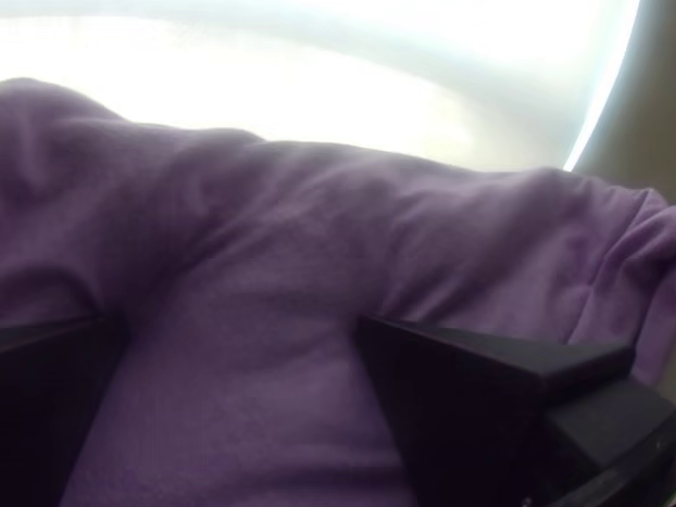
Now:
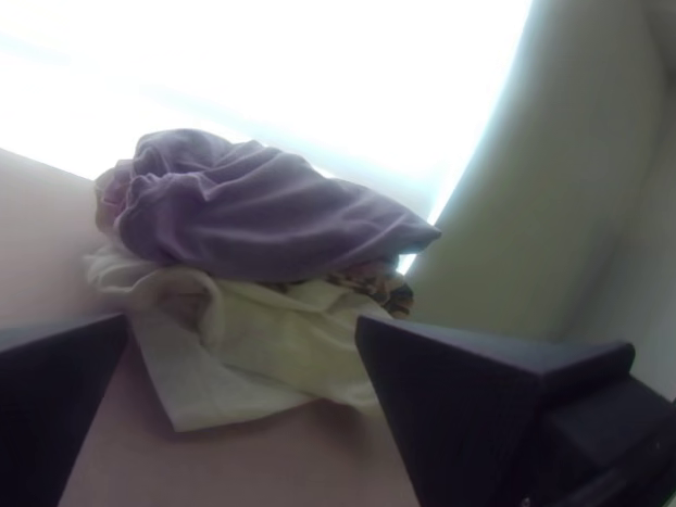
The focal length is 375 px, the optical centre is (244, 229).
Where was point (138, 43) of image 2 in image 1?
out of view
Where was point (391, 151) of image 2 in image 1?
[531, 36]
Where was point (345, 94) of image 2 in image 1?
out of view
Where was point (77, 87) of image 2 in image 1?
[3, 26]
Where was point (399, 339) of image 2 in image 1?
on the gripper
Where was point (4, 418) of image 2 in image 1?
on the gripper
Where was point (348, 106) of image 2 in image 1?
out of view
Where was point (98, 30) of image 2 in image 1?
out of view
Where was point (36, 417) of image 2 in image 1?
on the gripper
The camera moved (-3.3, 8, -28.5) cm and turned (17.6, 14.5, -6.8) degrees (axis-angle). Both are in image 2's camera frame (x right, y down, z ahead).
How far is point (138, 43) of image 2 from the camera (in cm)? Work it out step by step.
Same point in image 1: out of view, so can't triangulate
Depth by eye: about 58.0 cm
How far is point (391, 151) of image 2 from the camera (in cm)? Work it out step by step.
Same point in image 1: (531, 36)
Lens distortion: too large to triangulate
Depth by eye: about 71.0 cm
